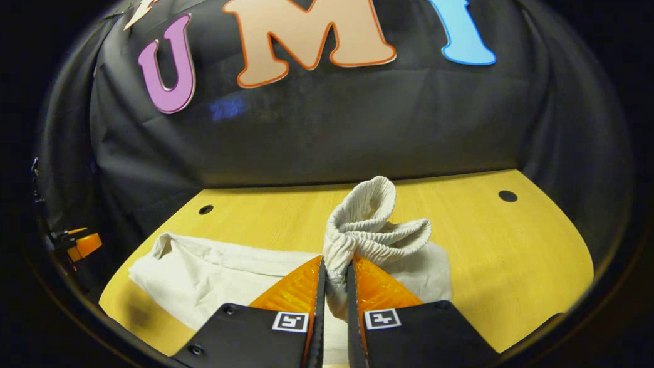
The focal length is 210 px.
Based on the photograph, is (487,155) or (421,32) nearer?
(421,32)

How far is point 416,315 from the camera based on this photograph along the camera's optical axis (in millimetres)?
61

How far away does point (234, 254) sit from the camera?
37.1 cm

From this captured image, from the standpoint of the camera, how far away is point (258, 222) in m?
0.47

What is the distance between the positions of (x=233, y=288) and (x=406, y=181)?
514 millimetres

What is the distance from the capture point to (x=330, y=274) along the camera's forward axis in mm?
120

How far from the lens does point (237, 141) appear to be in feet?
1.60

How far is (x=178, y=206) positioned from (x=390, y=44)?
2.970ft

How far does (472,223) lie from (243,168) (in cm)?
60.8

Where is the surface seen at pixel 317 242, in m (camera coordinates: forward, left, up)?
(0.386, 0.020, -0.134)

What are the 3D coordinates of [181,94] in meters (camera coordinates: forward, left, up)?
(0.374, 0.388, 0.256)

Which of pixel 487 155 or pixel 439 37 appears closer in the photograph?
pixel 439 37

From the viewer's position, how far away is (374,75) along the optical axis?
0.37 m

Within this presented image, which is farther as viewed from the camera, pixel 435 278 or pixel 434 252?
pixel 434 252

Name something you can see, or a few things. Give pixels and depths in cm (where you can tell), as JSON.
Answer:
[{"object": "legs", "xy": [206, 281], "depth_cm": 30.4}, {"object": "gathered elastic waist", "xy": [369, 224]}]

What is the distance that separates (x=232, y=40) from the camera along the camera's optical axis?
304 millimetres

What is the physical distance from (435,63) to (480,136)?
10.05 inches

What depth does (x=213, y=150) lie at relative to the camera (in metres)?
0.51
